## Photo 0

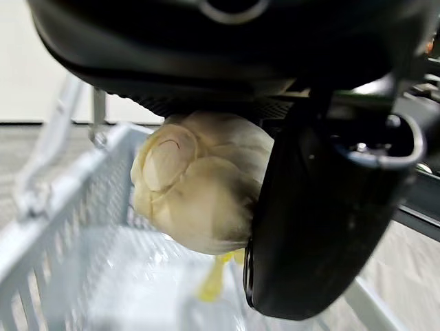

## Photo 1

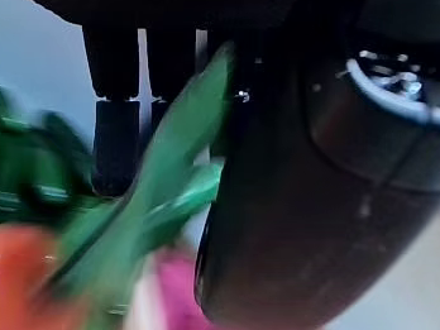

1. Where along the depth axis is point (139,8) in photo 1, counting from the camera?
About 66mm.
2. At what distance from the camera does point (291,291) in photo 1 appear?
About 79mm.
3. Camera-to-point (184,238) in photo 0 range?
About 76mm.
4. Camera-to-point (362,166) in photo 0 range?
About 47mm.
